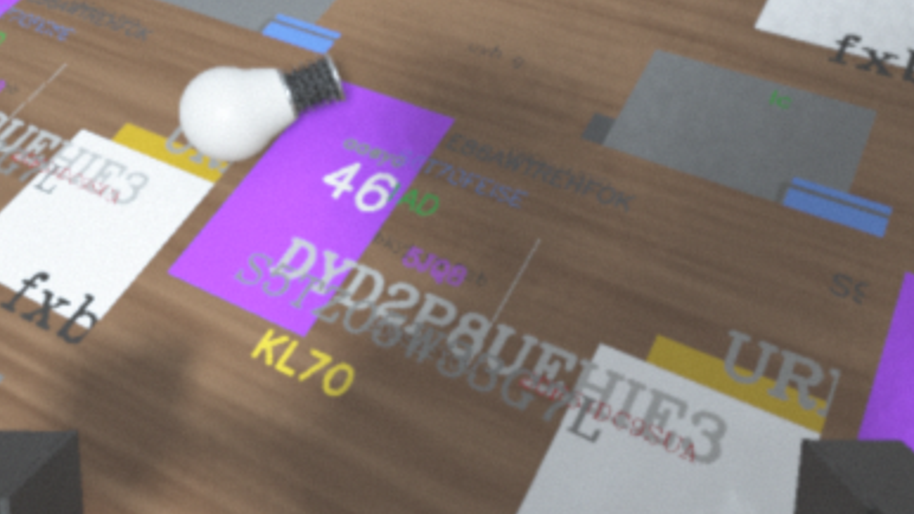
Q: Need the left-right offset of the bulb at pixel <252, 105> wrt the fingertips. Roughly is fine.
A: 5 centimetres to the left.
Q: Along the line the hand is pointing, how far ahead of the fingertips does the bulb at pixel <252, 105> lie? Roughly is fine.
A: About 9 centimetres.
